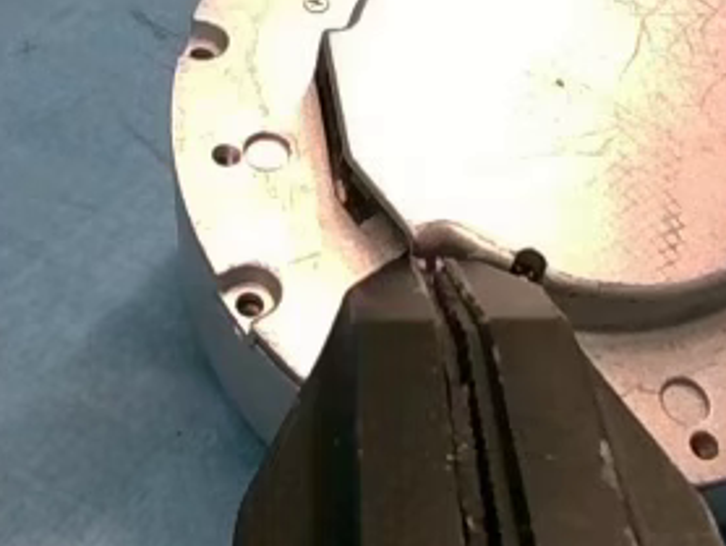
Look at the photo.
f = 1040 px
Prompt: depth of the lid near 588,108 relative to the point at 400,461, how much more
I need it in mm. Reply in plain English.
Response: Depth difference is 50 millimetres.

Prompt: Please give distance of the lid near 588,108 from the motor housing near 288,275. I need it in mm. Reply in plain English.
Response: It comes to 39 millimetres.

Prompt: Compare the point at 285,343 with the point at 421,398: which one is closer to the camera? Reply in plain English.
Response: The point at 421,398, by the look of it.

Prompt: Quick one: the point at 77,461 or the point at 379,278, which is farther out from the camera? Reply in plain English.
Response: That would be the point at 77,461.

Prompt: The motor housing near 288,275 is how far from the camera (mm)? Reply in plain English.
Response: I'd say 109 millimetres.

Prompt: If I'm looking through this camera, how far away is the point at 646,338 (mm)? Reply in plain English.
Response: Close to 110 millimetres.

Prompt: Checking: how far is the point at 249,411 from my camera right now (mm)? Reply in plain English.
Response: Close to 122 millimetres.

